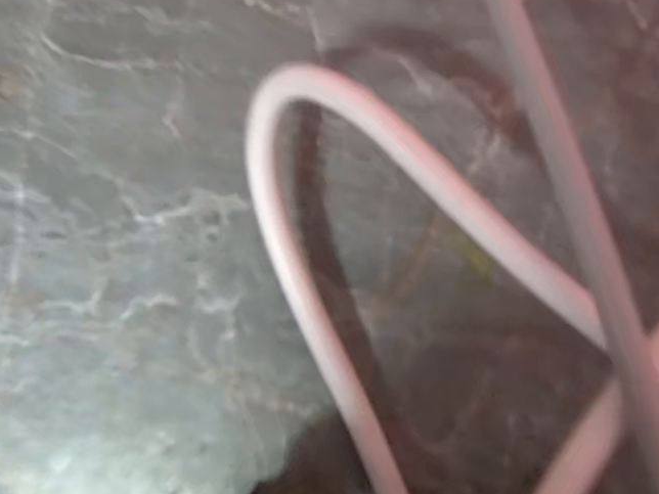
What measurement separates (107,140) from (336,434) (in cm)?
5.4

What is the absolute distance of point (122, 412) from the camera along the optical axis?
0.110m

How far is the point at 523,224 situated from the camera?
10.2 cm

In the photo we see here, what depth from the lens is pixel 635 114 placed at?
0.100 m

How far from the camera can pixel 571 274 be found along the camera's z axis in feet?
0.334

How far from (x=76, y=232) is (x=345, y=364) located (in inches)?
1.77

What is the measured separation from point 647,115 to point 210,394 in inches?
3.01

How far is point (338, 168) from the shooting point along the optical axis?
0.105m

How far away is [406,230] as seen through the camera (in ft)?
0.342

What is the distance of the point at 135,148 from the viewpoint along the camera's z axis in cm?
10.8

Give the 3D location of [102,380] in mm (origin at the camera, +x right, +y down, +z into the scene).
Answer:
(-33, 17, 110)

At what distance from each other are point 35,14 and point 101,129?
2.0cm

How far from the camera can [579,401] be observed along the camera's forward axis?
10.3 cm

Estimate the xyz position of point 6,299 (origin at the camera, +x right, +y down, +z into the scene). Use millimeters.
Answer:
(-48, 6, 111)

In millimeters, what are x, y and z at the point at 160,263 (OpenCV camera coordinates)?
(-25, 1, 108)

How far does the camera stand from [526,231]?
10.2cm
